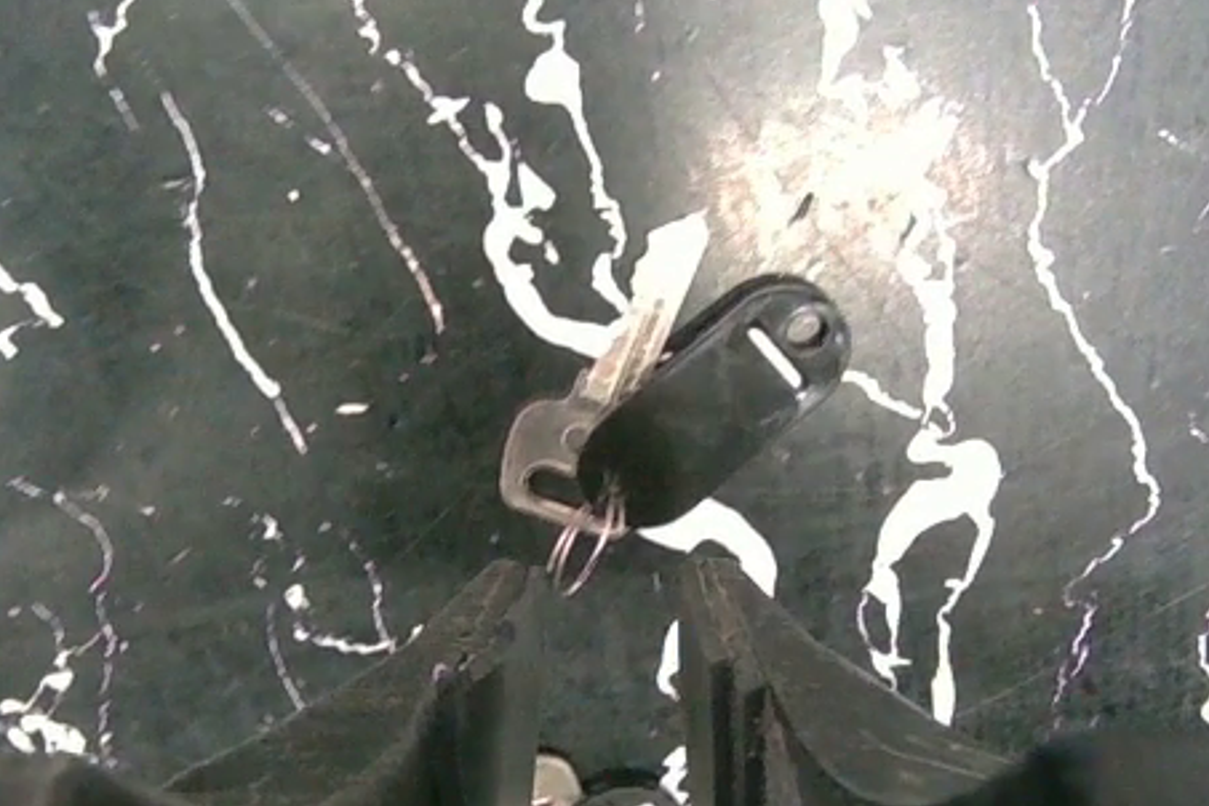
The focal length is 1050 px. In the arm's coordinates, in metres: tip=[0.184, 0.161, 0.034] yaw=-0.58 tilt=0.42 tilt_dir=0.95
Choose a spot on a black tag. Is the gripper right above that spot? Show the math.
Black tag: pixel (687, 420)
Going straight down, the gripper lands at: (578, 492)
Gap right in the picture ≈ 0.017 m
Gap up in the picture ≈ 0.012 m
Picture right, in the arm's axes = (cos(yaw), sin(yaw)) = (cos(-0.58), sin(-0.58)) = (0.836, -0.548)
Picture up, in the arm's axes = (-sin(yaw), cos(yaw)) = (0.548, 0.836)
Move = gap right × picture right + gap up × picture up = 0.017 × (0.836, -0.548) + 0.012 × (0.548, 0.836) = (0.021, 0.001) m
New position = tip + move = (0.184, 0.161) + (0.021, 0.001) = (0.205, 0.162) m
Distance to move = √(0.021² + 0.001²) = 0.021 m
Lined up (within 0.02 m)? 0.021 ≥ 0.02, so no
